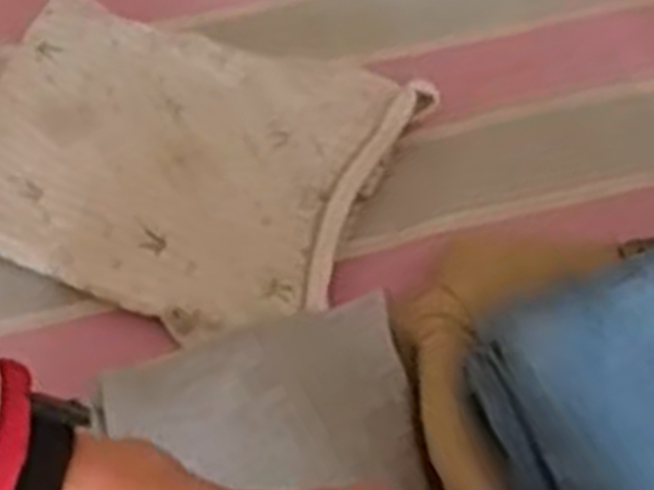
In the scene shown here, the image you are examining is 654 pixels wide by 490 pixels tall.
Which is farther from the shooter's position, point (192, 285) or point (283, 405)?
point (192, 285)

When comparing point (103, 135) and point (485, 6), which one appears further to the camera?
point (485, 6)

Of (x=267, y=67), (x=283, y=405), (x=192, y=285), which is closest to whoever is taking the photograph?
(x=283, y=405)

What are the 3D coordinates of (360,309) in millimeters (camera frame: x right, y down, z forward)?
(13, 27, 569)

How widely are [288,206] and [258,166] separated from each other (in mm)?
36

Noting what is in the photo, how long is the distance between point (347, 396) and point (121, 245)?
0.542 ft

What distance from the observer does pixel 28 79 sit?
716 millimetres

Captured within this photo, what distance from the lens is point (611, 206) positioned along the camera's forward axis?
0.712m

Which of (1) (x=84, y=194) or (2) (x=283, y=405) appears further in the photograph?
(1) (x=84, y=194)

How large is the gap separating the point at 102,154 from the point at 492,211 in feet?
0.674

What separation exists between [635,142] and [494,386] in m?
0.277

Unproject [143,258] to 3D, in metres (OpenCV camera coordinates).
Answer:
(-0.090, 0.007, 0.653)

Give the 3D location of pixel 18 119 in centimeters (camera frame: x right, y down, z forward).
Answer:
(-16.5, -6.7, 69.9)

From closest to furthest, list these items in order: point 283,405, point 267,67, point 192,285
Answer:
point 283,405, point 192,285, point 267,67

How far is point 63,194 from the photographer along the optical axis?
67.2 centimetres

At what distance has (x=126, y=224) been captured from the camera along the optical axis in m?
0.663

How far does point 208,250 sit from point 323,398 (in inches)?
5.41

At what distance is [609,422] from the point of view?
0.517 meters

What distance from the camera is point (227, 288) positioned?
647mm

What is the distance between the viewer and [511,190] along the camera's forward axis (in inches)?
28.12

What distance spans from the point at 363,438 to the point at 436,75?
282 millimetres

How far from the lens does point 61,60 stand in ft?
2.387

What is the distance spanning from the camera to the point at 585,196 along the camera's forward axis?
0.714 m
